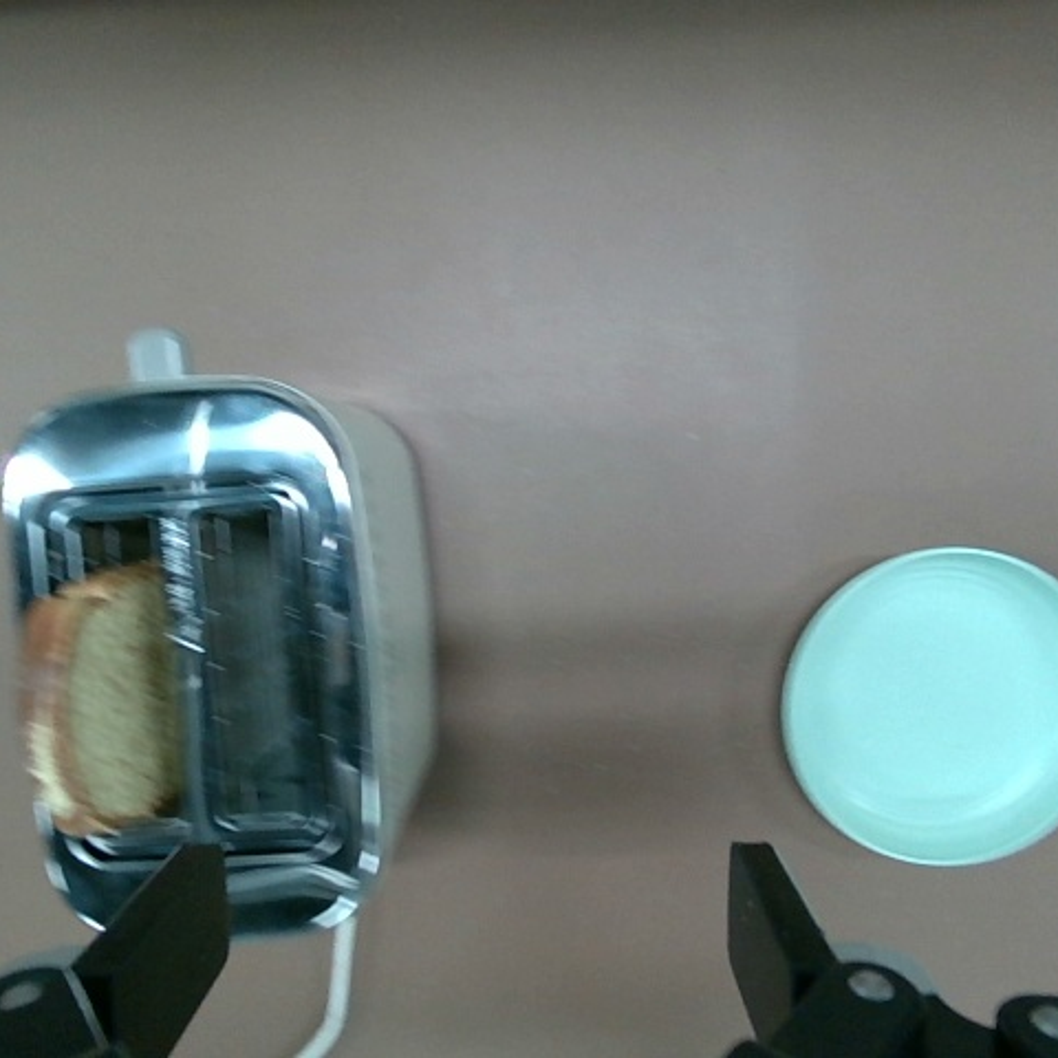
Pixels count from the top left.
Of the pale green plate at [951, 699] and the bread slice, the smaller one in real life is the bread slice.
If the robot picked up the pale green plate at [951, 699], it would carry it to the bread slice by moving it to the left in the frame.
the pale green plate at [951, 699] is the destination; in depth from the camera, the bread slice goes farther
